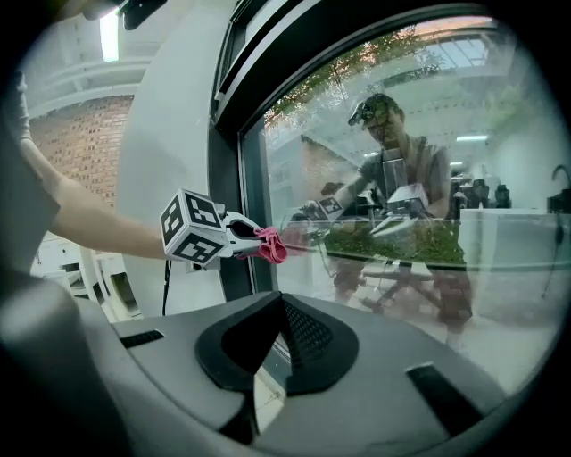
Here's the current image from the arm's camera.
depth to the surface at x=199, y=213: 14.4 centimetres.
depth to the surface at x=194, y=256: 15.3 centimetres.
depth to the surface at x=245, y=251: 23.5 centimetres.
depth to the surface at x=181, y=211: 12.6 centimetres.
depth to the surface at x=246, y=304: 7.9 centimetres.
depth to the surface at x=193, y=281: 34.1 centimetres.
